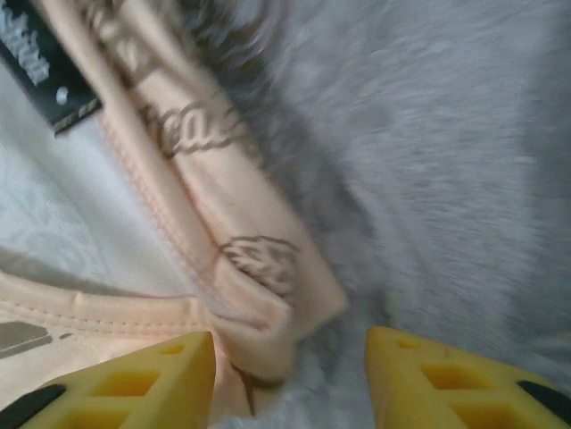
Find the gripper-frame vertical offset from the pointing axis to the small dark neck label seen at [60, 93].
Go 62 mm up.
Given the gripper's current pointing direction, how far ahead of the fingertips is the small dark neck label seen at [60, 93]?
Looks like 28 mm.
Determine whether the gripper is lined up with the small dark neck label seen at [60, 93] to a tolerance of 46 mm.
no
